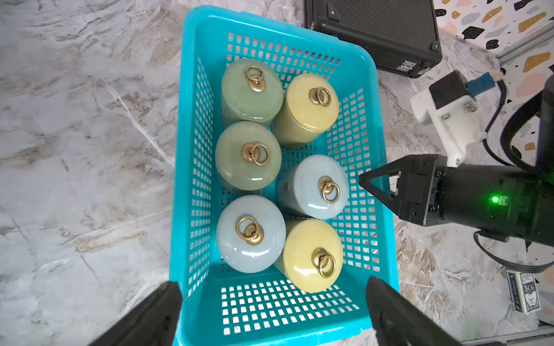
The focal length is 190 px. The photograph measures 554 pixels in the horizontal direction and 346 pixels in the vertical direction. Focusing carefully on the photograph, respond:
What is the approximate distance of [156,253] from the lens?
0.261 m

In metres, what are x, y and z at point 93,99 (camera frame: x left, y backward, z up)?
(0.248, -0.266, 0.103)

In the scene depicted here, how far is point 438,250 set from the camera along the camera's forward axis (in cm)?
41.0

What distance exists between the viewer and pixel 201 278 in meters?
0.232

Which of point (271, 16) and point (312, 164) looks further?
point (271, 16)

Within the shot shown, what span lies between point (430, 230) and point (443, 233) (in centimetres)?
3.9

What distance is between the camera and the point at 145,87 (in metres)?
0.288

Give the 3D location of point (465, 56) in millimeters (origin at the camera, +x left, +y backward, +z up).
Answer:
(-530, -538, 319)

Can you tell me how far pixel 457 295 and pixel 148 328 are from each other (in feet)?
1.898

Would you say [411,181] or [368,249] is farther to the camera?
[368,249]

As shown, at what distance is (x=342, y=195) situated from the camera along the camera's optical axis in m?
0.244

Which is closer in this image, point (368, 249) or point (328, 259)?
point (328, 259)

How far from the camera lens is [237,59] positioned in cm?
26.9

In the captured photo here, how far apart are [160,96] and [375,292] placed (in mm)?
341

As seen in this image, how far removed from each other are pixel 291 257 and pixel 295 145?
16.1 cm

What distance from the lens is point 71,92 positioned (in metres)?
0.260

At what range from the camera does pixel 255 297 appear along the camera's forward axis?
238mm

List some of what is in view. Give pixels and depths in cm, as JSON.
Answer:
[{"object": "basket", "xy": [180, 149], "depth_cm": 18.7}]
